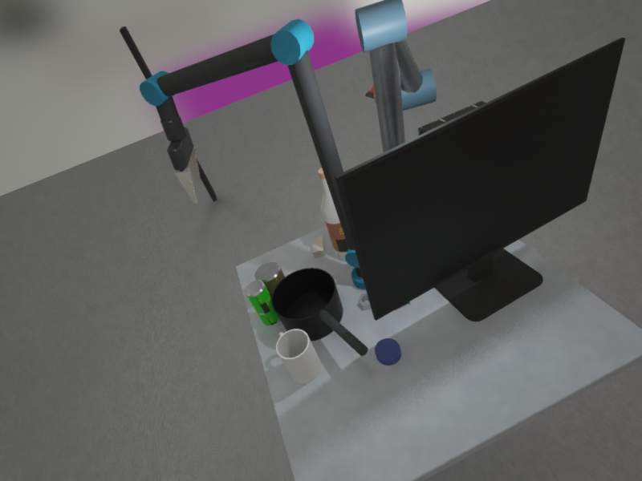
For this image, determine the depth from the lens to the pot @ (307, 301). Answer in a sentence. The pot @ (307, 301) sits 105.0 cm from the camera.
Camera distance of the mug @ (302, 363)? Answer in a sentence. The camera is separated from the mug @ (302, 363) by 82.3 cm.
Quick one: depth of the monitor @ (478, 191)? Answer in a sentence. From the viewpoint of this photo, the monitor @ (478, 191) is 75.4 cm away.
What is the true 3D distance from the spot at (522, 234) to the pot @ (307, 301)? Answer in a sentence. The 3D distance between the spot at (522, 234) and the pot @ (307, 301) comes to 57.0 cm.
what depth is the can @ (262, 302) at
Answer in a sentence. Seen from the camera, the can @ (262, 302) lies at a depth of 96.1 cm.
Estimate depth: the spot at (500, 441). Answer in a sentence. The scene depth at the spot at (500, 441) is 132.9 cm.
